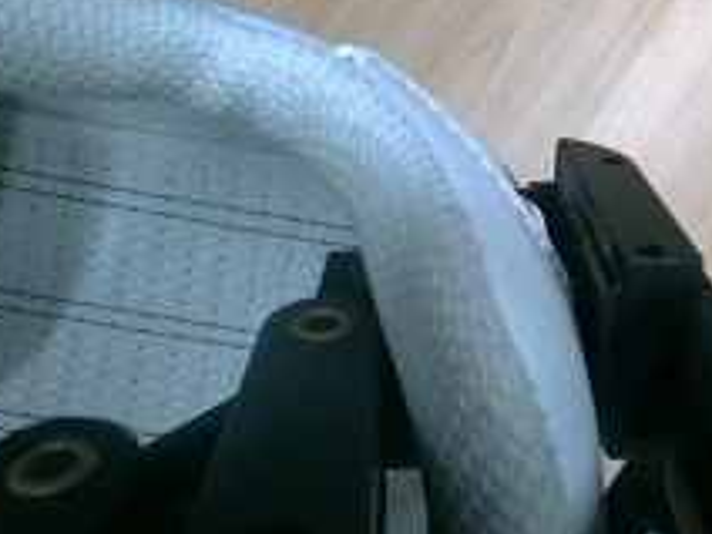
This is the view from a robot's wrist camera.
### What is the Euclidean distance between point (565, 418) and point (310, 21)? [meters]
About 0.189 meters, straight-line.

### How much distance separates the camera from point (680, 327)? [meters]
Point (680, 327) sits about 0.079 meters away.

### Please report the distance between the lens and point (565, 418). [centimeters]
Close to 7.2 centimeters.

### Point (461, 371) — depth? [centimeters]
Its depth is about 7.3 centimeters.

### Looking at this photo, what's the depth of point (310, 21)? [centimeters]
The depth is 23.2 centimeters.

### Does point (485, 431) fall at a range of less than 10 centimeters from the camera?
yes

